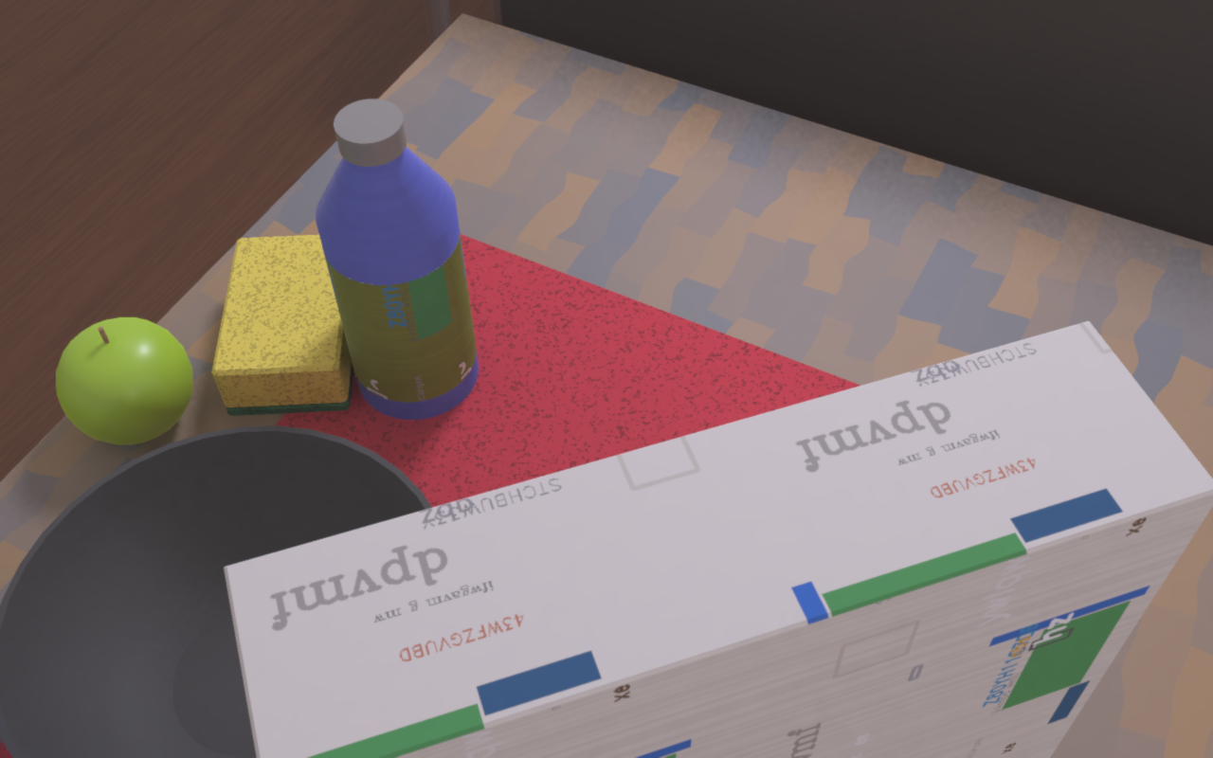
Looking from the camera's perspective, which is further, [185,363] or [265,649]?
[185,363]

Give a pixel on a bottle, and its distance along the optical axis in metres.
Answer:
[397,268], 0.578 metres

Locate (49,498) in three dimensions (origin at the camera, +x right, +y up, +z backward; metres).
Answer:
(-0.279, -0.060, -0.636)

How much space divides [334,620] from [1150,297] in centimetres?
58.0

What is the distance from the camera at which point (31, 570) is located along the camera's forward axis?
21.24 inches

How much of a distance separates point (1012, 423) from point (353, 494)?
0.358 meters

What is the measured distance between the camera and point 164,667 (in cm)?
57.1

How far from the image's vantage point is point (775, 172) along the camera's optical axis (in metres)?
0.783

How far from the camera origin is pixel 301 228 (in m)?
0.757

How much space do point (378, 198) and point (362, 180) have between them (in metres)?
0.010

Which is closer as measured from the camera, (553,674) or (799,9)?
(553,674)

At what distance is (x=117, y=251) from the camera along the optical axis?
163.1 centimetres

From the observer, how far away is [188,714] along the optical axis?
0.557 m

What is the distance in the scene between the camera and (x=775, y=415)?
0.306 m

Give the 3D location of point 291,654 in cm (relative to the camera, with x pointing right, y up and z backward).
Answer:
(-6.6, -5.8, -26.8)

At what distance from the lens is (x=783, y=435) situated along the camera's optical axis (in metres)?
0.302

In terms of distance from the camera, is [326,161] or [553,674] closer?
[553,674]

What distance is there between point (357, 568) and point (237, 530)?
34.1 cm

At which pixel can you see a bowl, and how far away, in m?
(156, 593), 0.584 m
